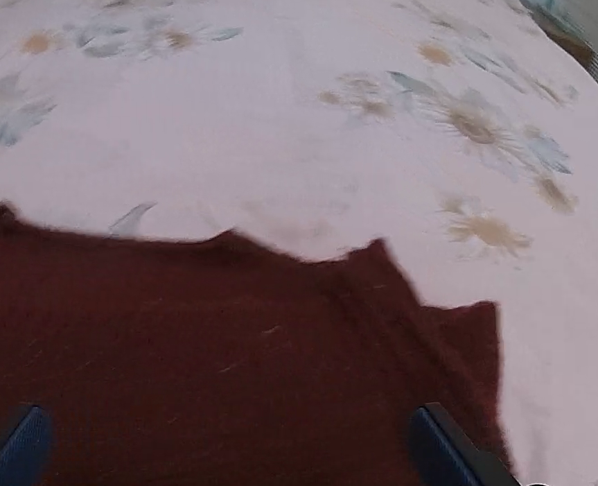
the surface at <366, 117> depth value: 406 mm
the surface at <55, 52> depth value: 461 mm
the surface at <327, 28> depth value: 559 mm
the surface at <310, 360> depth value: 220 mm
the surface at <174, 186> depth value: 312 mm
the surface at <114, 226> depth value: 279 mm
the surface at <515, 35> camera depth: 740 mm
est. distance the surface at <114, 226> to the surface at <327, 28>: 442 mm
